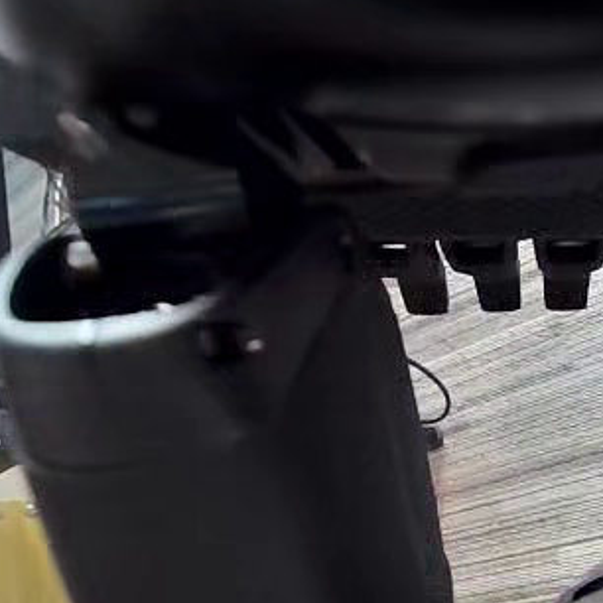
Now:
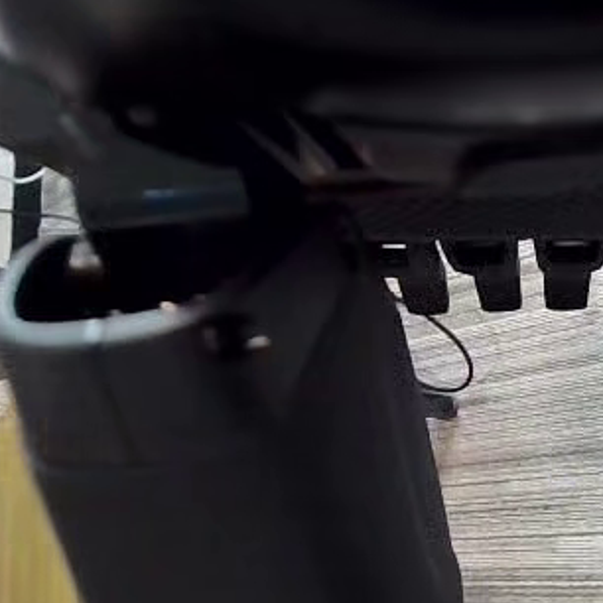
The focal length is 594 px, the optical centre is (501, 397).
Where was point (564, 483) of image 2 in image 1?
[556, 494]
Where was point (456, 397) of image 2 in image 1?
[438, 427]
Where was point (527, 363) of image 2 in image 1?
[502, 383]
